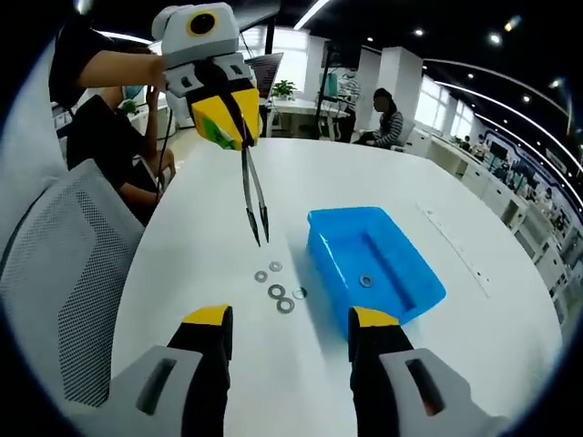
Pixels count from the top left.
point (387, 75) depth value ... 290 centimetres.
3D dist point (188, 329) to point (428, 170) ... 96 centimetres.
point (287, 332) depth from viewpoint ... 17 centimetres.
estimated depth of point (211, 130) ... 11 centimetres.
